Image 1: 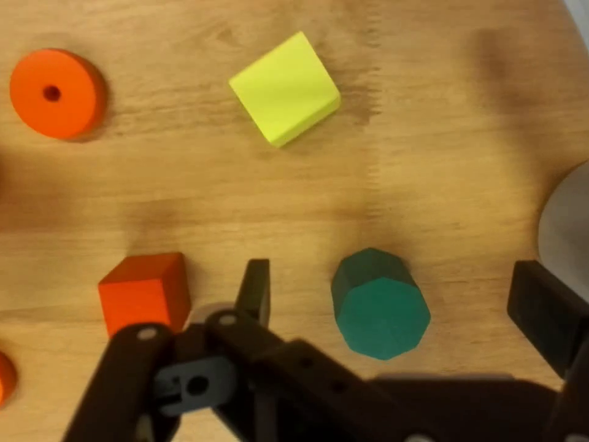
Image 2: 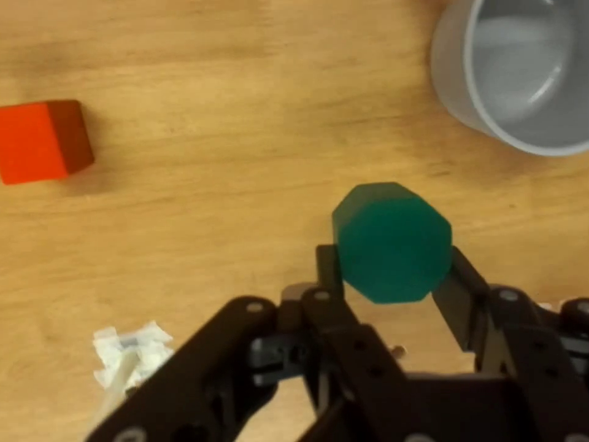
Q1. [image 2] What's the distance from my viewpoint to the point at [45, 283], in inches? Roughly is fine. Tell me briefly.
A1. Looks like 10 inches.

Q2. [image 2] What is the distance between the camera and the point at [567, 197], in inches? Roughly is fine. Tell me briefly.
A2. I'd estimate 10 inches.

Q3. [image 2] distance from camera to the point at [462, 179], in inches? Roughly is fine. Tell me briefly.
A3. The depth is 10 inches.

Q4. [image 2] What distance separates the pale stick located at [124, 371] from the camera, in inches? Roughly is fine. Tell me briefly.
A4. Depth: 10 inches.

